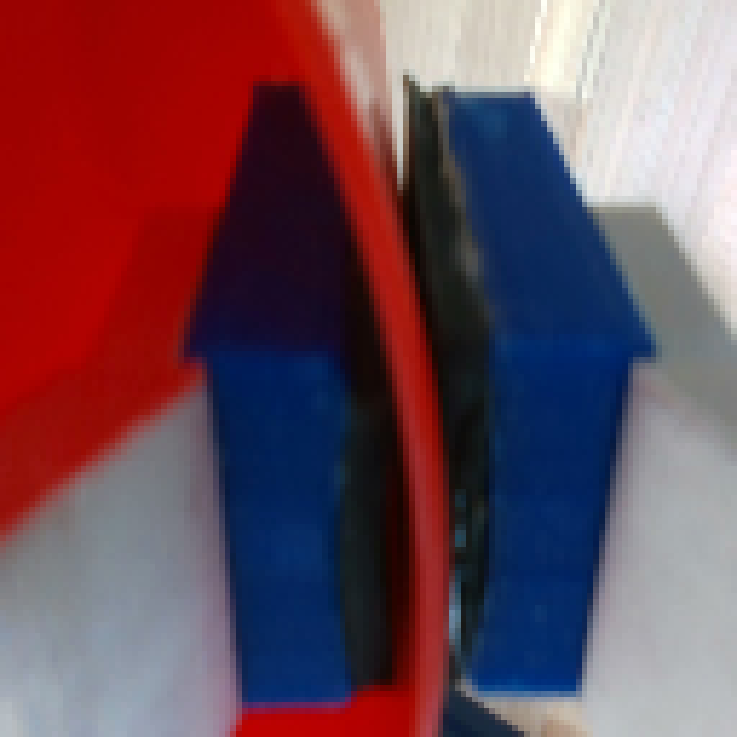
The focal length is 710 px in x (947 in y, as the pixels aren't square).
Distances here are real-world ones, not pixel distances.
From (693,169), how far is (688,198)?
11 mm

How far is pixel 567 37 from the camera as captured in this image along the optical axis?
334 mm

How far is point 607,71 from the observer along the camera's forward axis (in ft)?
1.099

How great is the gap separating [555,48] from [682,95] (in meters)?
0.060

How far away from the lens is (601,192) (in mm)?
357

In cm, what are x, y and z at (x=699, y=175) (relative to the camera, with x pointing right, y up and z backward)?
(15.8, 6.9, -34.4)

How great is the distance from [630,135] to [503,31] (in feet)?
0.234

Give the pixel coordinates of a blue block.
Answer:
[532, 348]

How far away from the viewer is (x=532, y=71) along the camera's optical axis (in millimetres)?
343

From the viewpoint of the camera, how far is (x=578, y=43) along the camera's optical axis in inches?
13.12

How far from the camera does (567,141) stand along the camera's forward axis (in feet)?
1.154

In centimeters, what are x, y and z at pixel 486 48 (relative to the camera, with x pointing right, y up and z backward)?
(5.6, 11.4, -34.4)

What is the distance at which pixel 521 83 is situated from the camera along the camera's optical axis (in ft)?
1.136

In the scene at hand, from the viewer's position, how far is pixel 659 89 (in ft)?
1.093

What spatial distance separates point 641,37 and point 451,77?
0.087m
